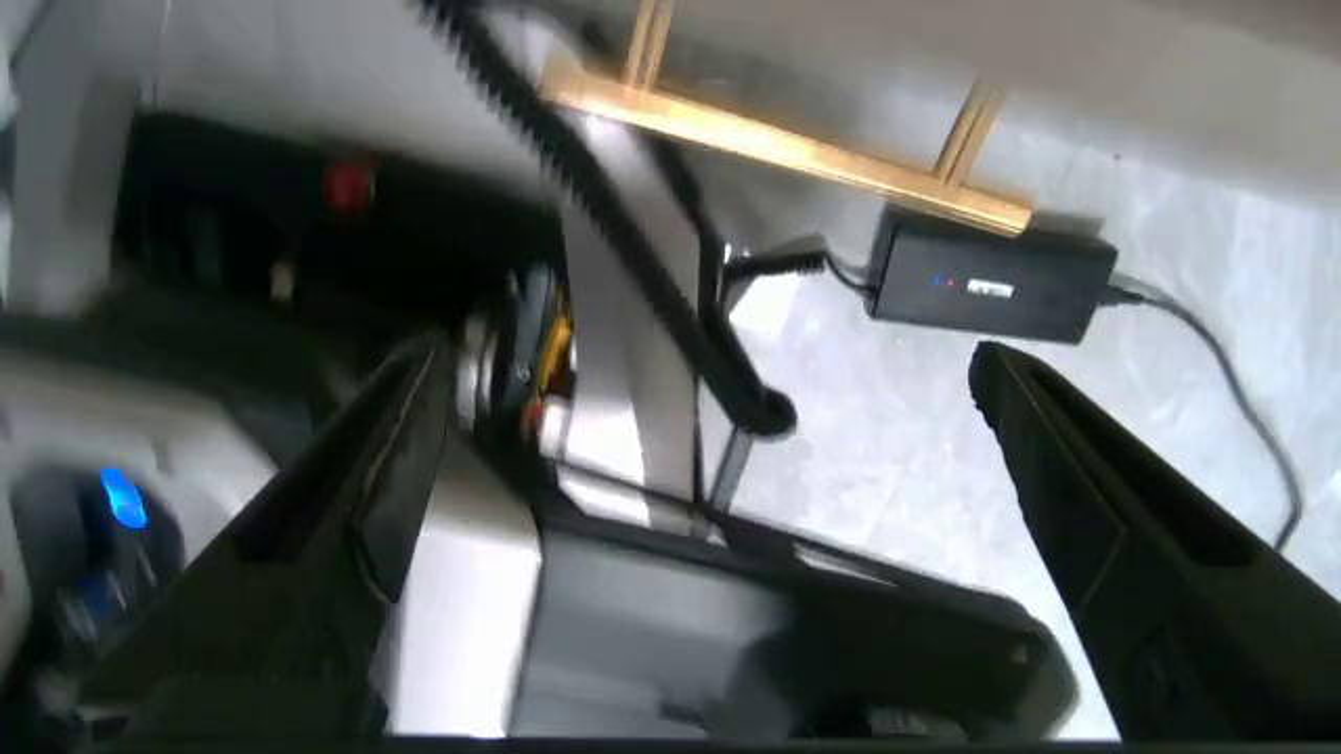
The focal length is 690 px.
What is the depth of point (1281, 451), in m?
0.815
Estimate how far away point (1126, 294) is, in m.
0.704
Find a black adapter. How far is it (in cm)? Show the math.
Location: (987, 277)
Opposite edges: (871, 262), (1108, 295)
Span in pixels = sqrt((1108 - 871)^2 + (295 - 262)^2) = 239 px
Real span: about 24.5 cm
Distance = focal length * real span / span in pixels = 690 * 24.5 / 239 = 70.7 cm
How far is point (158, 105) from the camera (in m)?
0.436
